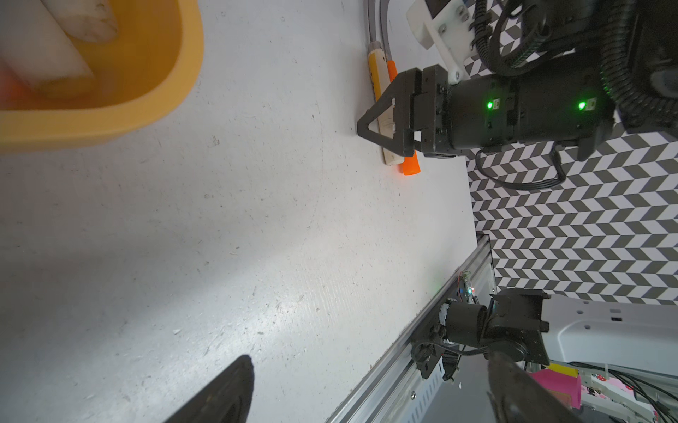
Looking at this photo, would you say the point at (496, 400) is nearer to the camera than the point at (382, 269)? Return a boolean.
True
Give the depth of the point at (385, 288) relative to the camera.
306 mm
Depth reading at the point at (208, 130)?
166 mm
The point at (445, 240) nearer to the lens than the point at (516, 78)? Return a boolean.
False
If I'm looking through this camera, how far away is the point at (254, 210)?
186 mm
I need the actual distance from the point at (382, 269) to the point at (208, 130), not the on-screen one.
229 mm
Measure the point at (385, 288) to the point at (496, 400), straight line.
226 mm
